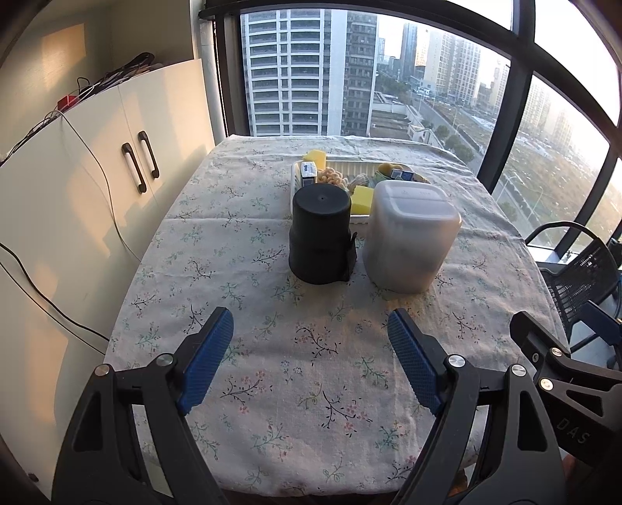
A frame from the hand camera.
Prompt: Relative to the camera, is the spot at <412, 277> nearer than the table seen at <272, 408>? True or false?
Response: False

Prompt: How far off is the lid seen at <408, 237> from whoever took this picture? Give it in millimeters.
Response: 254 mm

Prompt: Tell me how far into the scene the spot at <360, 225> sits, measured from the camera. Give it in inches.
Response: 16.1 in

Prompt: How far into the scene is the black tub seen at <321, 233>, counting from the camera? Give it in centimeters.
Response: 27.3 cm

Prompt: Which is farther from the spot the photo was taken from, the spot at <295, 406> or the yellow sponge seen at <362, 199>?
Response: The yellow sponge seen at <362, 199>

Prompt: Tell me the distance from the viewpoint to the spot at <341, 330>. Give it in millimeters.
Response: 283 mm

